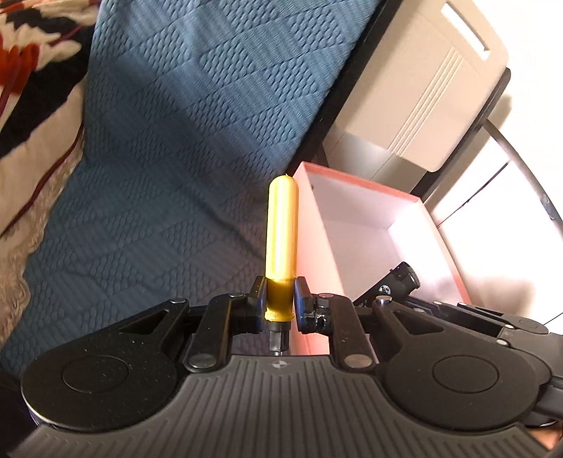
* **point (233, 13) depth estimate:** 255 mm
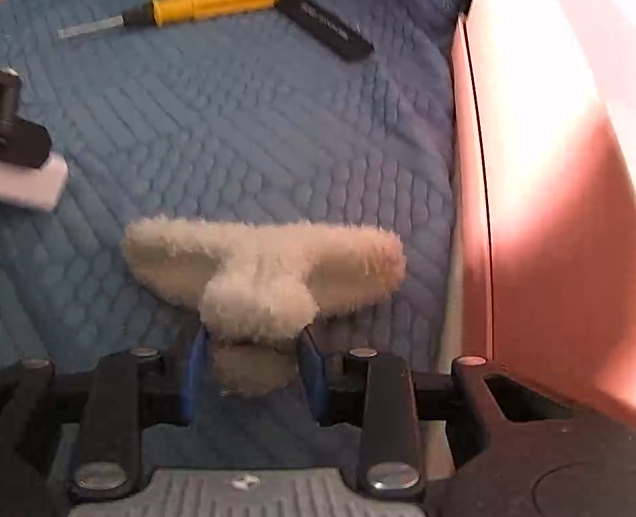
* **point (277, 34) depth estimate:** 303 mm
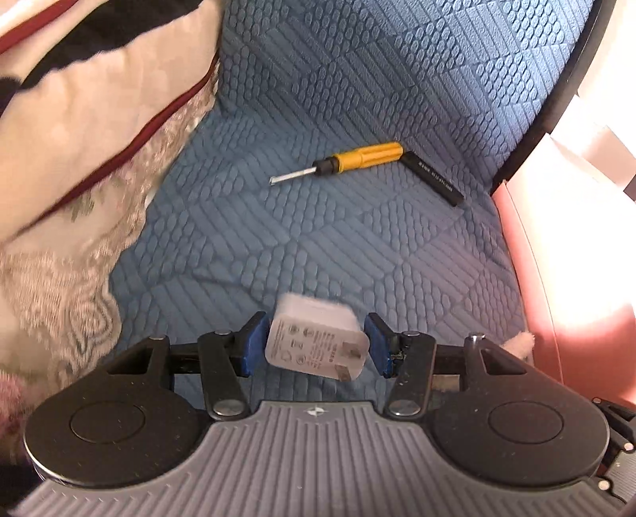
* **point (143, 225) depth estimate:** 210 mm
